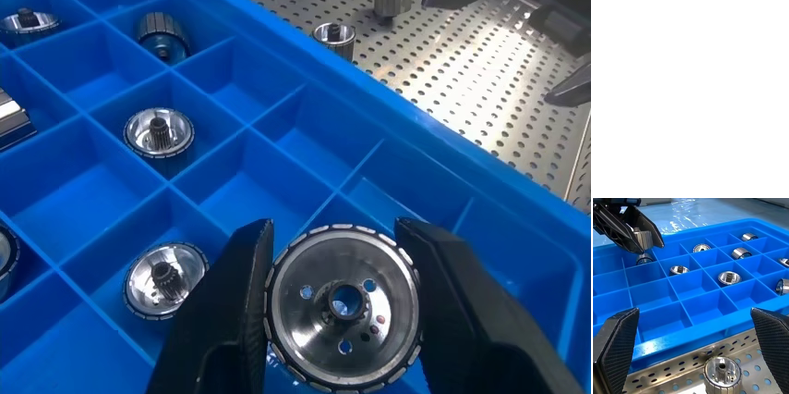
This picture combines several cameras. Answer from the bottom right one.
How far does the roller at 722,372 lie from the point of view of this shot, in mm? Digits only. 148
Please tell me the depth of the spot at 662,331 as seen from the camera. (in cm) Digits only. 19.7
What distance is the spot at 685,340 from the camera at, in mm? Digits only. 133
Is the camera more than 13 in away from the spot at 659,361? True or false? False.
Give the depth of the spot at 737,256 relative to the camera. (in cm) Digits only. 28.6
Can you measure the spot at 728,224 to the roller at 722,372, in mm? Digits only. 291
